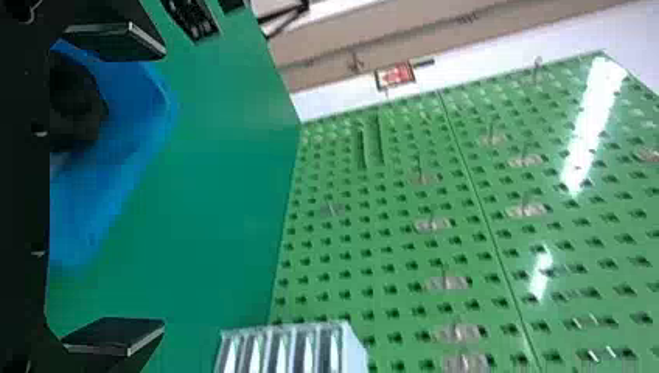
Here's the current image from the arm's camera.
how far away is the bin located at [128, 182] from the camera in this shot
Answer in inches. approx. 13 in
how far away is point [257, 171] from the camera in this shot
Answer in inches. approx. 33 in
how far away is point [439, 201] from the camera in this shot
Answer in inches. approx. 32 in
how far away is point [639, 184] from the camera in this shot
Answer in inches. approx. 27 in
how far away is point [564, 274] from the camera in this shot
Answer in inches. approx. 24 in
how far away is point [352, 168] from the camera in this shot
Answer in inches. approx. 39 in
